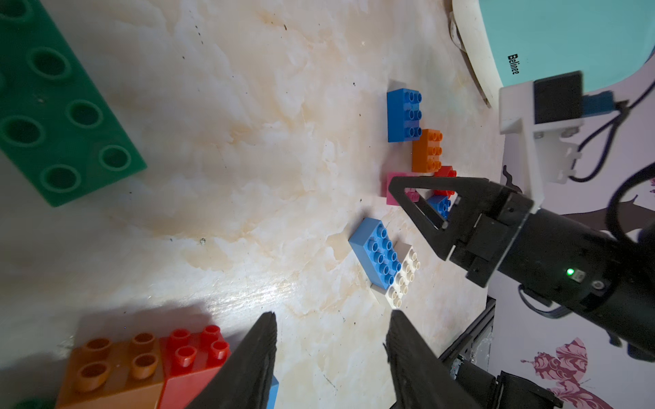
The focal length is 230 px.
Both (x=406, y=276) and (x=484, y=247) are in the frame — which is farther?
(x=406, y=276)

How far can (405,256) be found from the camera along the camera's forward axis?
0.253 metres

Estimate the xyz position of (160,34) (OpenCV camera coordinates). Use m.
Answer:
(-0.081, -0.073, 0.110)

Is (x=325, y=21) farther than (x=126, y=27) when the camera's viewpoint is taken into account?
Yes

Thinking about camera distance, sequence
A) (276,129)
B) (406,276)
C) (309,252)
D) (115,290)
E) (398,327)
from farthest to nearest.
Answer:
1. (406,276)
2. (309,252)
3. (276,129)
4. (115,290)
5. (398,327)

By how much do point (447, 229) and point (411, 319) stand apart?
0.611 ft

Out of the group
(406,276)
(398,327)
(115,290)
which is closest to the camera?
(398,327)

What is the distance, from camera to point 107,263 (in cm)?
10.4

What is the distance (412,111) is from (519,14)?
0.204 m

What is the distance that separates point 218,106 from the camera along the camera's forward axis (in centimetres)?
12.9

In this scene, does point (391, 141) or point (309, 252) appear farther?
point (391, 141)

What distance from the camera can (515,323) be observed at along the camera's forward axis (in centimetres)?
61.2

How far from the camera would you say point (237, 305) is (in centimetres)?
14.8

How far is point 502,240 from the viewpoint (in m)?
0.157

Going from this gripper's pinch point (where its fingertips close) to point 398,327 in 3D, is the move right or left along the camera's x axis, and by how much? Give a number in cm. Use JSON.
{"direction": "right", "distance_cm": 2.5}

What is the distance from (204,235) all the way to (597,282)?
0.806 feet

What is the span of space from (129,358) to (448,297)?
435mm

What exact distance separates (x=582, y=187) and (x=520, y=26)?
0.455 meters

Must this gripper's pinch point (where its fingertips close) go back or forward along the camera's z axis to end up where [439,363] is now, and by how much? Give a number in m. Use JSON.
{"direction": "back", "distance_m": 0.028}

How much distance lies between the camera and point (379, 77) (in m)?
0.223

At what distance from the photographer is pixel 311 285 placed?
188 millimetres

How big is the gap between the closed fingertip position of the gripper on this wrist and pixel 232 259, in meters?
0.078

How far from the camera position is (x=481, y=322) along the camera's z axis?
0.553 metres

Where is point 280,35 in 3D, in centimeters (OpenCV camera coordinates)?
(-3.2, -9.9, 15.0)

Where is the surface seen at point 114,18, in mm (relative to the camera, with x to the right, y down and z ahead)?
(-93, -72, 99)

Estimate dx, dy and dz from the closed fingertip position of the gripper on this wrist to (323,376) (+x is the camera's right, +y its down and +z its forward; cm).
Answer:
(-0.5, 10.3, 11.3)

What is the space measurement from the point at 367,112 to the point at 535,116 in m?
0.126
